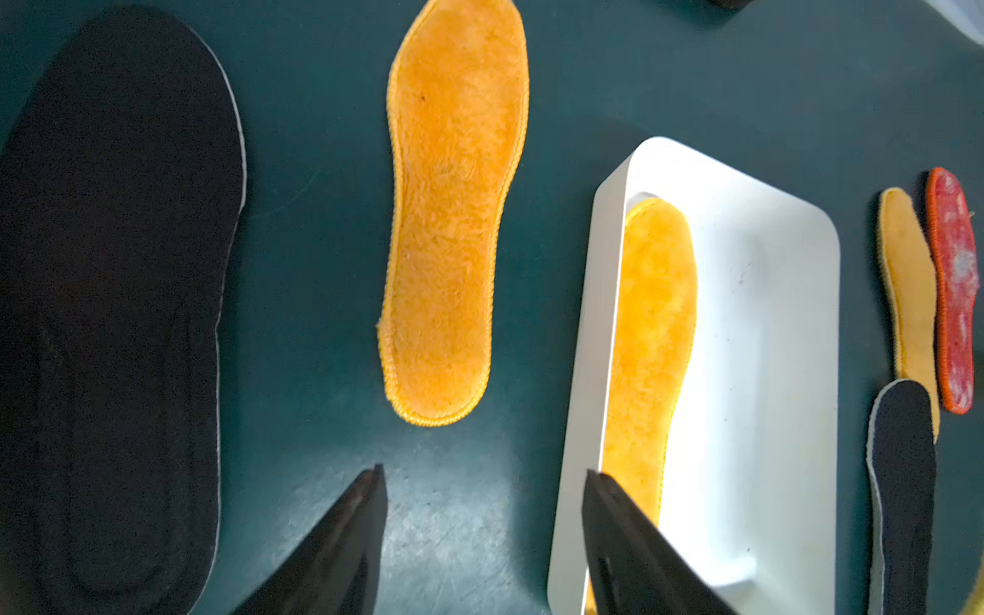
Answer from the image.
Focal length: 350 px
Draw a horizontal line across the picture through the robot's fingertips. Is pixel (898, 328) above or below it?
above

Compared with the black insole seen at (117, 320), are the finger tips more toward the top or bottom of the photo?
bottom

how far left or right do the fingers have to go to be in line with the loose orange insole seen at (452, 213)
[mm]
left 19 mm

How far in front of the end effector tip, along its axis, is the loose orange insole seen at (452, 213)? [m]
0.12 m

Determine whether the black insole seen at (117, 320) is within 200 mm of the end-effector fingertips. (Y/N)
Y

